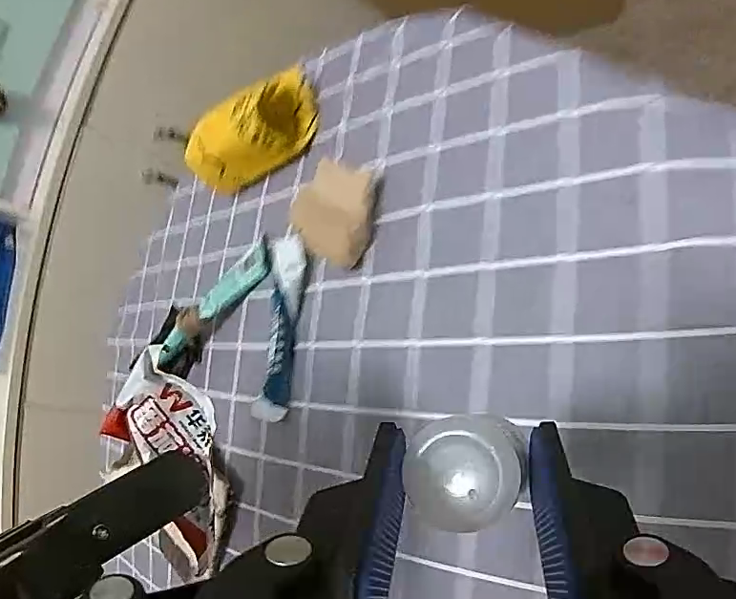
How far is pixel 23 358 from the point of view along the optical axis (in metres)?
0.677

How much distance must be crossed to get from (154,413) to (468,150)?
19.1cm

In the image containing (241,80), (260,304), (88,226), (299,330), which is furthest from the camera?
(241,80)

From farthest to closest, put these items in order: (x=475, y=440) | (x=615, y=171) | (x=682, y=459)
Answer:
(x=615, y=171) > (x=682, y=459) > (x=475, y=440)

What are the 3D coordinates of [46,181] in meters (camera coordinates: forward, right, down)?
(0.735, -0.462, -0.160)

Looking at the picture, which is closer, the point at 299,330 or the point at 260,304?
the point at 299,330

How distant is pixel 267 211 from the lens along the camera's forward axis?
1.292 feet

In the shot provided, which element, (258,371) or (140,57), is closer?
(258,371)

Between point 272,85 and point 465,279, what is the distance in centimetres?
19.3

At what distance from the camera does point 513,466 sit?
0.115m

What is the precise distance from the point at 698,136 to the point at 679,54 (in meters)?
0.914

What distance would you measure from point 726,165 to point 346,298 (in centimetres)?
20.1

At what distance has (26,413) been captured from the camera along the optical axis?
0.672 meters

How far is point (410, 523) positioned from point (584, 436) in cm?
9.5

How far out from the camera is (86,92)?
740 mm

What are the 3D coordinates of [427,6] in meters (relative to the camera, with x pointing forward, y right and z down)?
(1.106, 0.103, -0.603)

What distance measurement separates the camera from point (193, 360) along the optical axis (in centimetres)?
42.0

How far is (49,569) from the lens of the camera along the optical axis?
10.8 centimetres

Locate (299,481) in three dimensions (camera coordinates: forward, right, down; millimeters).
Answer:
(316, -40, 100)

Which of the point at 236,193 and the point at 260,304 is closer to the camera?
the point at 260,304

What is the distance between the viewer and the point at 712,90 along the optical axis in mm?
849

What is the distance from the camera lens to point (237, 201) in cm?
43.0

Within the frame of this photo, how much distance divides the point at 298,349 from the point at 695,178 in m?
0.230
